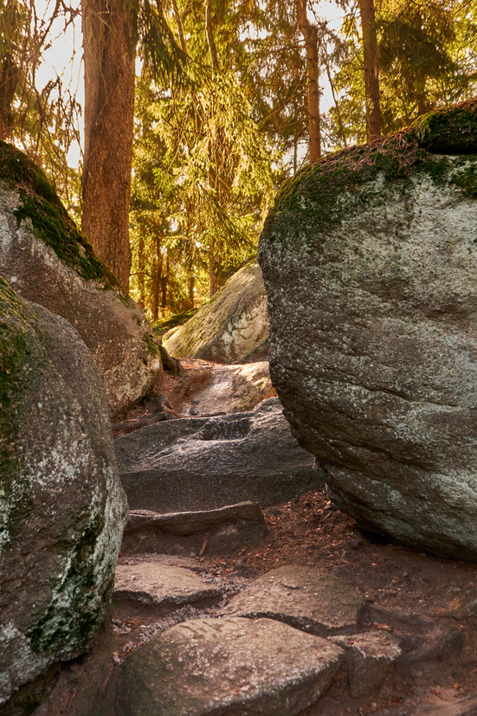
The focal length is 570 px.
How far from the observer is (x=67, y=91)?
7.87 m

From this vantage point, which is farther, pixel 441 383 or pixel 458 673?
pixel 441 383

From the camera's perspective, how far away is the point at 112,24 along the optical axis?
8375 millimetres

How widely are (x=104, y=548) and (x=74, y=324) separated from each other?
4119mm

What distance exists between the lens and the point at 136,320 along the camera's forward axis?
7364 millimetres

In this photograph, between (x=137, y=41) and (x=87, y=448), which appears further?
(x=137, y=41)

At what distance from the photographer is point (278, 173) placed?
13909mm

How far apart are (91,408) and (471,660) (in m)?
2.33

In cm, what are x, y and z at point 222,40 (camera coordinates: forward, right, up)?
(1260, -35, 696)

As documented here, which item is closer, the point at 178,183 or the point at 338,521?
the point at 338,521

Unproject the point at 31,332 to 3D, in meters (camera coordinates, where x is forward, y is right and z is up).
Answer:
(2.81, -1.04, 0.13)

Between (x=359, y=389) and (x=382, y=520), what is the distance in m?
0.97

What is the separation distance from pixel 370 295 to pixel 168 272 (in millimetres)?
19379

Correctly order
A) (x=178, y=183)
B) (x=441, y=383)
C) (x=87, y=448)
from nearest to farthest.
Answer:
(x=87, y=448) → (x=441, y=383) → (x=178, y=183)

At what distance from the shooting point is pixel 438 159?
339 cm

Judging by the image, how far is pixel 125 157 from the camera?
867cm

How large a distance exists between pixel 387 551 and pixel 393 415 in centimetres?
108

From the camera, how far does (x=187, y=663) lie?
263 cm

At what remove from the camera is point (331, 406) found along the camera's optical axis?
3.65 meters

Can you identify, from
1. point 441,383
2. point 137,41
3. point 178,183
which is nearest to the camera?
point 441,383

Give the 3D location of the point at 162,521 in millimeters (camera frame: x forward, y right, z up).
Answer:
(4363, -595, -1275)

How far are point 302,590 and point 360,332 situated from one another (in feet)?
5.22

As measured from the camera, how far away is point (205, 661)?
2.64 m
